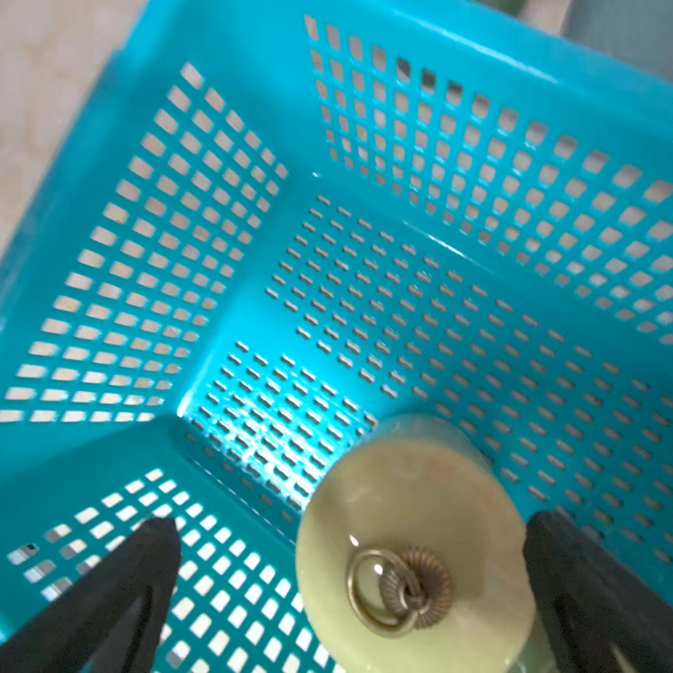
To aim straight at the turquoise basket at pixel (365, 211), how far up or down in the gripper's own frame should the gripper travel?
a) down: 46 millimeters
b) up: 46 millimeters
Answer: b) up: 46 millimeters
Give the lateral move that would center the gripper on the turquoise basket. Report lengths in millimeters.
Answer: right: 9 millimeters
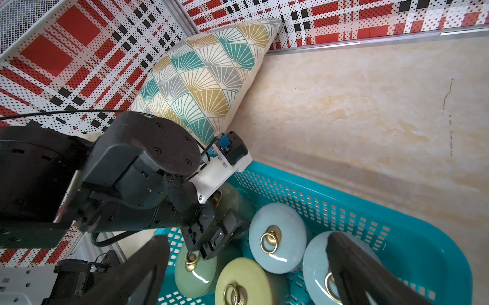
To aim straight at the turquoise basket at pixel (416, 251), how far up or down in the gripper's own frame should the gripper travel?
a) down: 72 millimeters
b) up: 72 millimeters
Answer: a) down: 72 millimeters
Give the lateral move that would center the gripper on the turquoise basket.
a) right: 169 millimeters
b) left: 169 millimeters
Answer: a) right: 169 millimeters
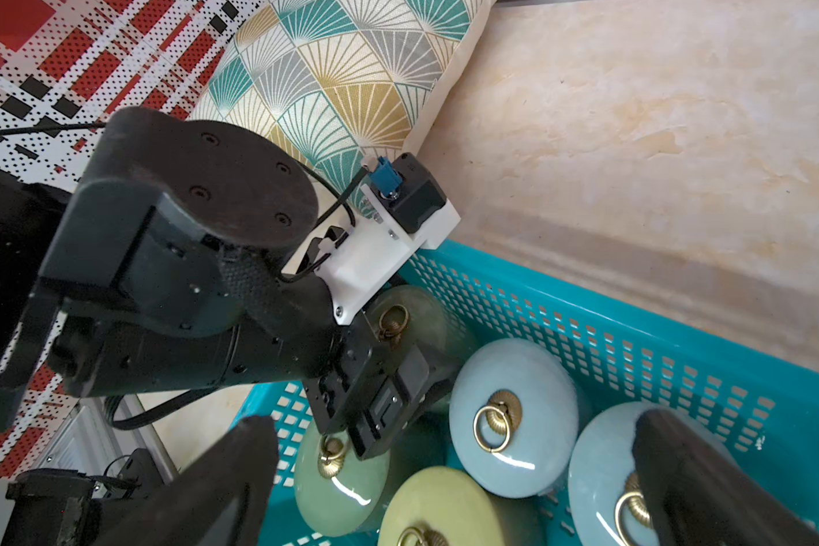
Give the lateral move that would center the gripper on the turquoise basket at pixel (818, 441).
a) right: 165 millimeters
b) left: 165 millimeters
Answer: a) right: 165 millimeters
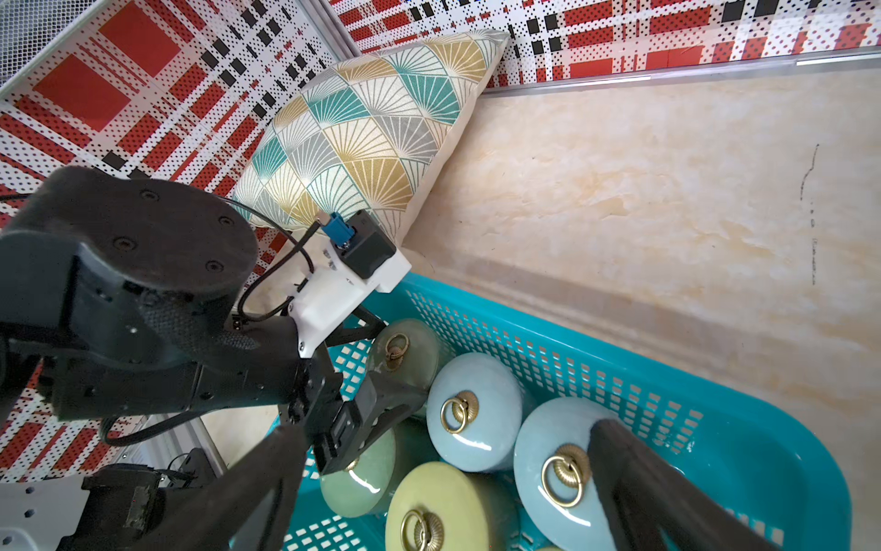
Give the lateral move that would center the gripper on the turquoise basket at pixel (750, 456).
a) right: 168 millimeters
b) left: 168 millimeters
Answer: a) right: 168 millimeters
